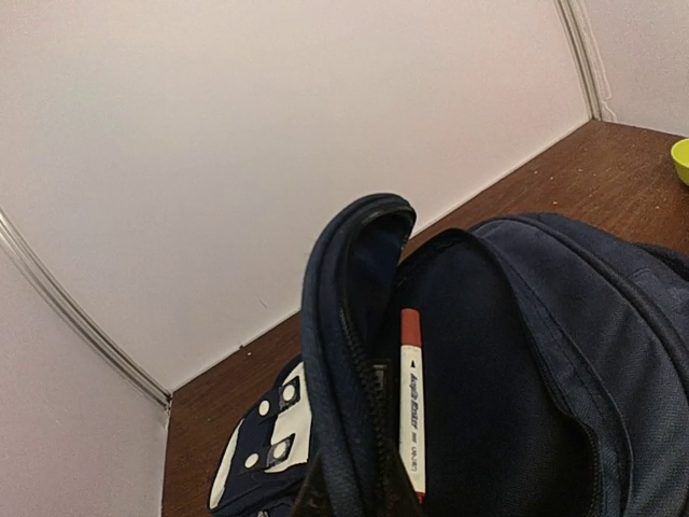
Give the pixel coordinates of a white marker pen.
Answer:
(411,400)

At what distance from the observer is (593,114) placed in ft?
2.299

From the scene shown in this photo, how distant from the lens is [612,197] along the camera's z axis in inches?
18.13

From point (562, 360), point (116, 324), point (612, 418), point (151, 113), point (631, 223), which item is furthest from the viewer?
point (116, 324)

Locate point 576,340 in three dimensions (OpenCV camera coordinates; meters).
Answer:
(0.101, 0.032, 0.141)

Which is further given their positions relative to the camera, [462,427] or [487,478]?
[462,427]

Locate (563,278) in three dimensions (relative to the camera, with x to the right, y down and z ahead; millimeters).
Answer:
(107, 5, 164)

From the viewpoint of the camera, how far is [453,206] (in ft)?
2.268

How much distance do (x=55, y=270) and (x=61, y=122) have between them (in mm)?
269

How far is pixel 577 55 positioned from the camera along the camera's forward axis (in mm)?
627

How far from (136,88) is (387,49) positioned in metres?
0.422

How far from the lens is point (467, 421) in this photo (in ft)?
0.499

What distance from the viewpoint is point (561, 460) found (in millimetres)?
114

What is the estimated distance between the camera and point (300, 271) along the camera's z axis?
0.656m

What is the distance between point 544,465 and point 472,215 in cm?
54.9

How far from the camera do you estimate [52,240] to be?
496mm

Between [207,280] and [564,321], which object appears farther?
[207,280]

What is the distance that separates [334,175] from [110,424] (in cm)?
59.1
